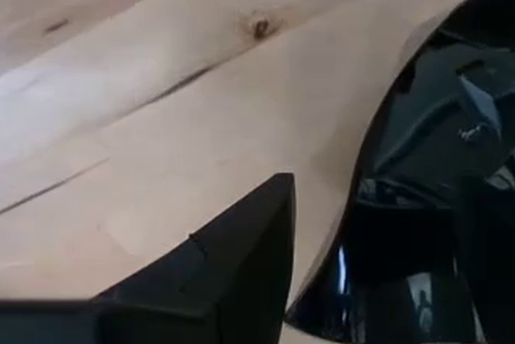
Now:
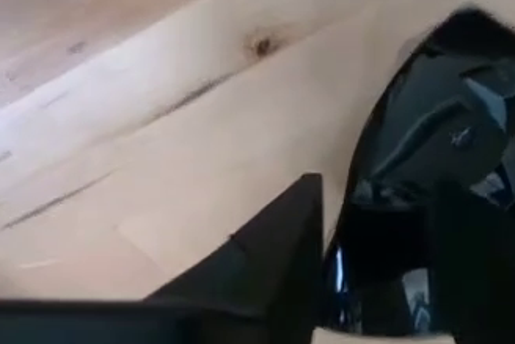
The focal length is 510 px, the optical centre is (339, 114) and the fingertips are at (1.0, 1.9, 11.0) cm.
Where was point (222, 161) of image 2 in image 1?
[212, 155]
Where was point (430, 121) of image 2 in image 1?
[437, 114]
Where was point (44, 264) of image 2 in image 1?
[22, 264]
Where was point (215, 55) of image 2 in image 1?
[210, 38]
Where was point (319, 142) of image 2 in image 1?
[316, 135]
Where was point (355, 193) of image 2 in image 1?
[359, 190]
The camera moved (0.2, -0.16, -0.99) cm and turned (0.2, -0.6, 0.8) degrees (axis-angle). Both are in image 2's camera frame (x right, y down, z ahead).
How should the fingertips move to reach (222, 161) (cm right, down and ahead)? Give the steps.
Same point in image 1: (212, 155)
Lens distortion: small
Without the rotation = (212, 155) rotated by (-0.2, 0.6, -0.8) degrees = (218, 158)
Parallax in x = 218 - 222 = -4 px, too small to triangulate
Depth: about 13.2 cm
Right of the camera = (x - centre x) * depth / focal length = (222 - 339) * 13.2 / 510 = -3.0 cm
Down from the camera = (y - centre y) * depth / focal length = (161 - 114) * 13.2 / 510 = 1.2 cm
From the fingertips = (right, down, depth) - fingertips = (-3.0, 1.2, 13.2) - (1.0, 1.9, 11.0) = (-4.0, -0.7, 2.2) cm
Would the fingertips close on that exact spot? no
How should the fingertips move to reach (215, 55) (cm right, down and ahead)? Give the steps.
Same point in image 1: (210, 38)
Lens distortion: small
Without the rotation = (210, 38) rotated by (-0.2, 0.6, -0.8) degrees = (215, 42)
Parallax in y = 42 - 55 = -13 px
Pixels from centre = 42 - 114 = -72 px
Depth = (focal length * move down - pixels from centre * move ahead) / parallax = (510 * (-0.16) - (-72) * (-0.99)) / (-13) = (-81.6 - 71.28) / (-13) = -152.88 / (-13) = 11.8 cm
Right of the camera = (x - centre x) * depth / focal length = (215 - 339) * 11.8 / 510 = -2.9 cm
Down from the camera = (y - centre y) * depth / focal length = (55 - 114) * 11.8 / 510 = -1.4 cm
From the fingertips = (right, down, depth) - fingertips = (-2.9, -1.4, 11.8) - (1.0, 1.9, 11.0) = (-3.9, -3.3, 0.8) cm
Would the fingertips close on that exact spot? no
